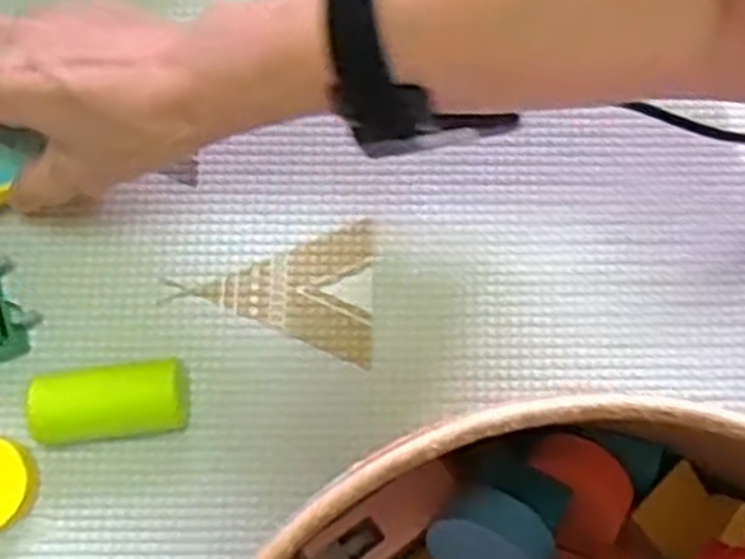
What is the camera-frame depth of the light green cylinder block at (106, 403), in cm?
42.3
